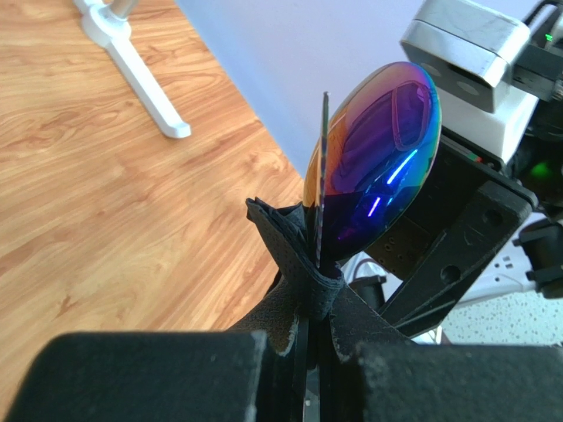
Q1. Relative to the camera, is the point at (57, 98) farther off than the spoon seen at (377, 149)? (yes/no)
A1. yes

Q2. please estimate depth for the point at (411, 88)
A2. I'd estimate 10 cm.

Q3. How far back from the lens is the point at (131, 236)?
A3. 47 cm or so.

